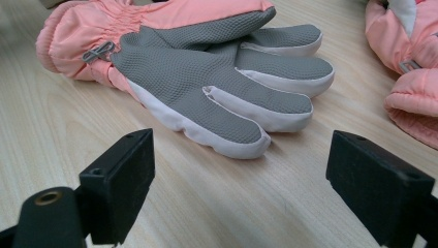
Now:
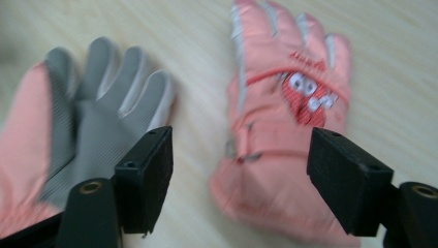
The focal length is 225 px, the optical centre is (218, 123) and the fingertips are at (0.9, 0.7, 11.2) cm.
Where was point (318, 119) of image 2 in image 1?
out of view
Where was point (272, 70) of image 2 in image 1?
out of view
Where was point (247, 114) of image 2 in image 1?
[425, 28]
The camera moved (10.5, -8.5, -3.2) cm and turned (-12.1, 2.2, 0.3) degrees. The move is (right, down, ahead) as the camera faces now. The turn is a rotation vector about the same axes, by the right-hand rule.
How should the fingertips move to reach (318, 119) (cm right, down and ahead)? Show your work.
In image 1: out of view, so can't triangulate
Depth ≈ 15.8 cm
Right of the camera = (x - centre x) × depth / focal length = (318 - 218) × 15.8 / 225 = 7.0 cm
Down from the camera = (y - centre y) × depth / focal length = (119 - 123) × 15.8 / 225 = -0.3 cm
From the fingertips = (right, down, depth) - fingertips = (7.0, -0.3, 15.8) - (0.9, 0.7, 11.2) = (6.1, -1.0, 4.6) cm
If I closed now, would that point be between the fingertips? no
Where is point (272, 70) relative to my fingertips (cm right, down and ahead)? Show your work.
In image 1: out of view, so can't triangulate
Depth ≈ 16.1 cm
Right of the camera = (x - centre x) × depth / focal length = (272 - 218) × 16.1 / 225 = 3.9 cm
Down from the camera = (y - centre y) × depth / focal length = (70 - 123) × 16.1 / 225 = -3.8 cm
From the fingertips = (right, down, depth) - fingertips = (3.9, -3.8, 16.1) - (0.9, 0.7, 11.2) = (3.0, -4.5, 4.9) cm
If I closed now, would that point be between the fingertips? no
